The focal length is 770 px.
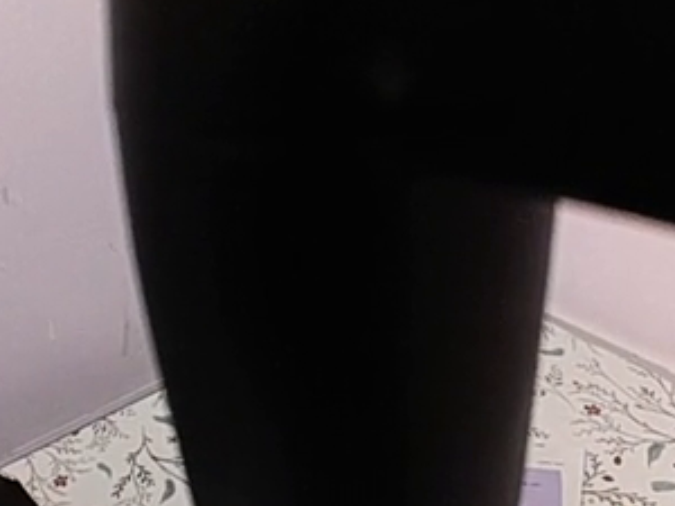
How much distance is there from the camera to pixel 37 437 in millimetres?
711

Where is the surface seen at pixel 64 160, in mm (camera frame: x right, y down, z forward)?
(-240, -84, 645)

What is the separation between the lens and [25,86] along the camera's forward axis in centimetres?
60.0

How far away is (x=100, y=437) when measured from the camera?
2.095ft

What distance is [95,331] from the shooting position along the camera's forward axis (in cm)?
72.3

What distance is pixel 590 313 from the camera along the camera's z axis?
2.458 ft

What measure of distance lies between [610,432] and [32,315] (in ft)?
1.719

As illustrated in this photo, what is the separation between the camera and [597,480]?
1.813 ft

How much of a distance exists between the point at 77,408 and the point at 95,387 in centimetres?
2.8

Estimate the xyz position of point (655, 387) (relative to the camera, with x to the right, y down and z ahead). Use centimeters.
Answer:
(28.9, 11.9, 64.6)

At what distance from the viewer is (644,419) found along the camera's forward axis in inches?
24.01

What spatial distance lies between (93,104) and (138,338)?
0.804 feet

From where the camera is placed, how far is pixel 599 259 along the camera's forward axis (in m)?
0.722

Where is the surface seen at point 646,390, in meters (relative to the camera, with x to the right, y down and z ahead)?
(0.280, 0.121, 0.647)

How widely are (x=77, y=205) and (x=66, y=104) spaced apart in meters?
0.094

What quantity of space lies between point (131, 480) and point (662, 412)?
0.454 m

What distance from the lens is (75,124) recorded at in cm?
64.1
